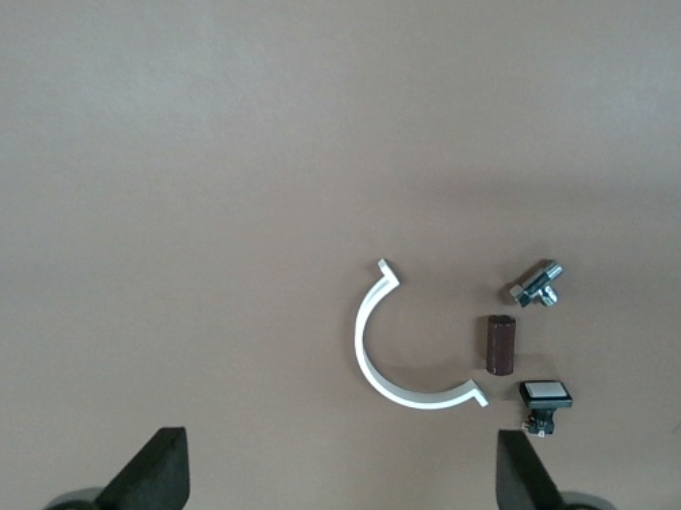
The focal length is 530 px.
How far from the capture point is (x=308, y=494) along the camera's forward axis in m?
0.63

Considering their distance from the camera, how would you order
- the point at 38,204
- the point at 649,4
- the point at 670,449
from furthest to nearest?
the point at 670,449, the point at 38,204, the point at 649,4

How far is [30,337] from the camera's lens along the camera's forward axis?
0.60 m

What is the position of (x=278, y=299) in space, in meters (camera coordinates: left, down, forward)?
(0.067, 0.049, 0.576)

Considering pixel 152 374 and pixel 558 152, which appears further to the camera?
pixel 152 374

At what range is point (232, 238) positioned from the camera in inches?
22.16

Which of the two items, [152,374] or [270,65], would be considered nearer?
[270,65]

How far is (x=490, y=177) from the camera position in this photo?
1.764 ft

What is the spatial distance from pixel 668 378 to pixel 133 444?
628 mm

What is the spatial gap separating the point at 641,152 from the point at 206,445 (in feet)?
1.91

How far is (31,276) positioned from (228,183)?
9.35 inches

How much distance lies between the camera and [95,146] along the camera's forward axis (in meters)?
0.55

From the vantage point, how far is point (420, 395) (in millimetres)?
588

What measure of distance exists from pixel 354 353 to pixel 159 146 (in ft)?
0.98

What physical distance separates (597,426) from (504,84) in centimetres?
40.8

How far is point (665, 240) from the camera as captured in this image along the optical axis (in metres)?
0.55

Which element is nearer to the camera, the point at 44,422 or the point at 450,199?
the point at 450,199

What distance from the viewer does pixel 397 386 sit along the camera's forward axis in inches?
23.39

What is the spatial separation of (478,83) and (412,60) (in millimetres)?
70

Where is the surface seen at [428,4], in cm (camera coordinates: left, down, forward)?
(-8.5, -24.2, 50.3)

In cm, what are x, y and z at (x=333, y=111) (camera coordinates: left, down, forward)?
(0.6, -14.4, 52.9)

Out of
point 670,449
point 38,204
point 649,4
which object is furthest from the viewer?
point 670,449

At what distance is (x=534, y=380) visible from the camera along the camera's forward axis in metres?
0.59
